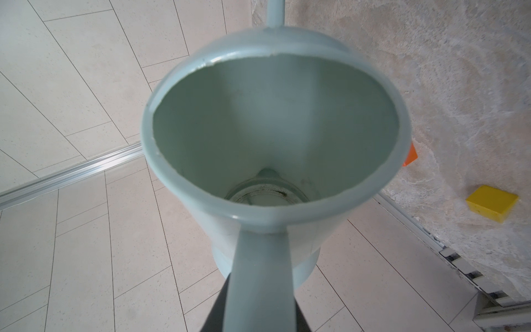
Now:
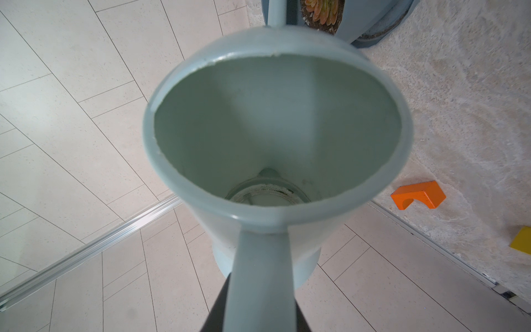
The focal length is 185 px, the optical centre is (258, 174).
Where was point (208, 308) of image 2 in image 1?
[170, 253]
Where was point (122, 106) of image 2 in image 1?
[84, 16]
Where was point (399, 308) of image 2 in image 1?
[354, 265]
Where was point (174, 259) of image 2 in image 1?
[139, 203]
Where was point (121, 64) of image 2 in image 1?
out of view
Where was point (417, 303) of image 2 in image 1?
[371, 262]
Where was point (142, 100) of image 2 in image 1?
[110, 15]
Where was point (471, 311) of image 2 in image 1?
[417, 272]
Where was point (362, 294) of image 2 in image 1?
[322, 250]
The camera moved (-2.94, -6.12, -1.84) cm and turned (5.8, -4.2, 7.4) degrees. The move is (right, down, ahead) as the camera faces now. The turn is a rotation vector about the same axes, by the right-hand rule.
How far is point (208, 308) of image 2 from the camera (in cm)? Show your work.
Match in image 1: (170, 253)
Lens distortion: small, but non-square pixels can throw off triangulation
Depth ≈ 41.0 cm
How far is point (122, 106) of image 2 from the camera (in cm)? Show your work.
Match in image 1: (84, 16)
Lens distortion: small, but non-square pixels can throw off triangulation
Depth ≈ 45.6 cm
